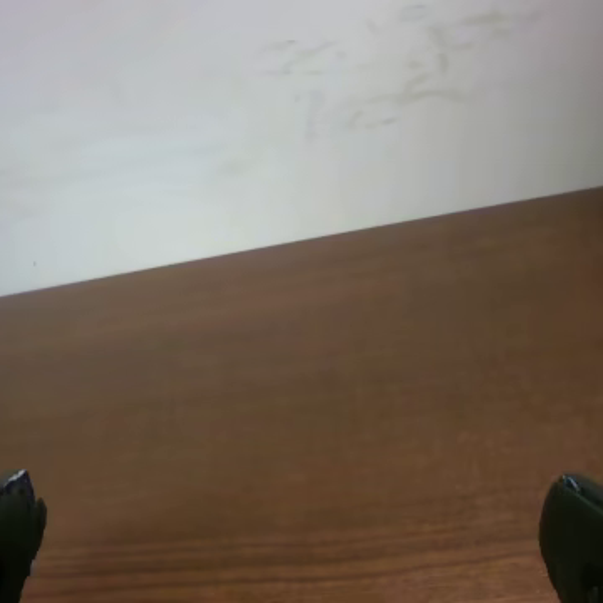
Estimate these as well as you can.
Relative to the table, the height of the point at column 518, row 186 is 1.9 centimetres.
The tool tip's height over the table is 17.6 centimetres.
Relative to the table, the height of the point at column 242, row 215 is 4.4 centimetres.
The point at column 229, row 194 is 7.0 centimetres above the table.
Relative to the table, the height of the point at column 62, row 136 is 16.8 centimetres.
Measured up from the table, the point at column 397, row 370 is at 0.0 centimetres.
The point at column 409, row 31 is 19.4 centimetres above the table.
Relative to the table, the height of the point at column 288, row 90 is 16.5 centimetres.
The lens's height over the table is 25.2 centimetres.
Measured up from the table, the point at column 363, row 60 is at 17.7 centimetres.
